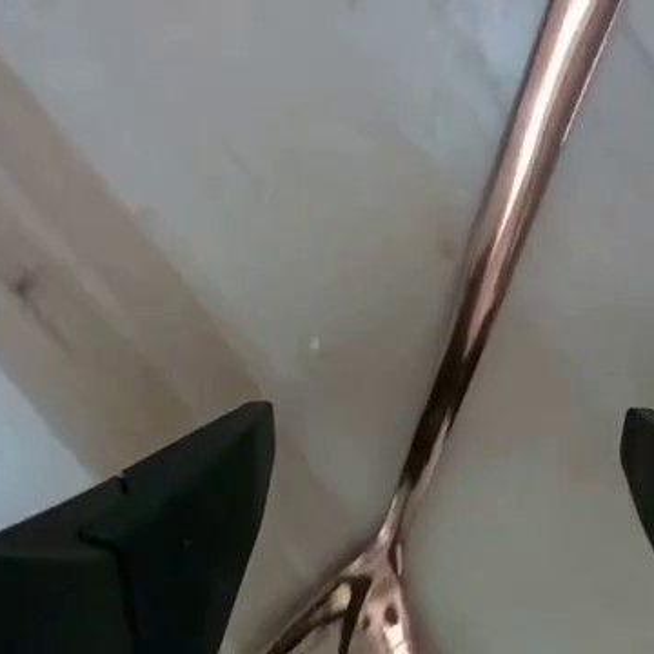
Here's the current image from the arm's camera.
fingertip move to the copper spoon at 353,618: 0.8 inches left, 1.8 inches down, 0.0 inches back.
